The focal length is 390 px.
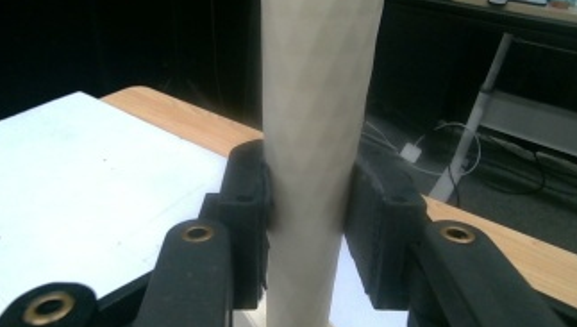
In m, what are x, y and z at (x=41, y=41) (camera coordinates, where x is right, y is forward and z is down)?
(-0.704, 1.076, -0.347)

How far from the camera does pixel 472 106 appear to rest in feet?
5.000

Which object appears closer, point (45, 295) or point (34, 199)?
point (45, 295)

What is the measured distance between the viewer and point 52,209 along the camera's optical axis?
13.26 inches

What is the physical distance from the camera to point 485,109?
1442 millimetres

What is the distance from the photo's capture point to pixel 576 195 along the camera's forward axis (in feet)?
5.260

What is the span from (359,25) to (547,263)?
0.379m

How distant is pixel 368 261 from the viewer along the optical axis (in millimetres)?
82

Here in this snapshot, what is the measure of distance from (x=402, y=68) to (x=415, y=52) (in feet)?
0.305

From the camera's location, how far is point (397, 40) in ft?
5.449

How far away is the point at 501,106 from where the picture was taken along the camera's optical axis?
144.0 cm

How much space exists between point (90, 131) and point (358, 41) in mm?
449

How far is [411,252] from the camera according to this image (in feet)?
0.250

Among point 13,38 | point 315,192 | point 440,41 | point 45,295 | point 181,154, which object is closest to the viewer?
point 45,295

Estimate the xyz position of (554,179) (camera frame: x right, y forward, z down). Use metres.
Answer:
(1.133, 1.686, 0.068)

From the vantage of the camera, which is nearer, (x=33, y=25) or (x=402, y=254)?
(x=402, y=254)

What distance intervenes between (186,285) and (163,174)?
1.163 ft

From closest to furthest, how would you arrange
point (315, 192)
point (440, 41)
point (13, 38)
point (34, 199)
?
point (315, 192)
point (34, 199)
point (13, 38)
point (440, 41)

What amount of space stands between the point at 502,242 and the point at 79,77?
4.112ft

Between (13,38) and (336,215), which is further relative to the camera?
(13,38)

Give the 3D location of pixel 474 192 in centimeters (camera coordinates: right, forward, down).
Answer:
(73.6, 156.4, 11.3)

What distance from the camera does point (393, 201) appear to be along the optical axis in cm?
7.6

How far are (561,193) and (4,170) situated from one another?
1.859 meters
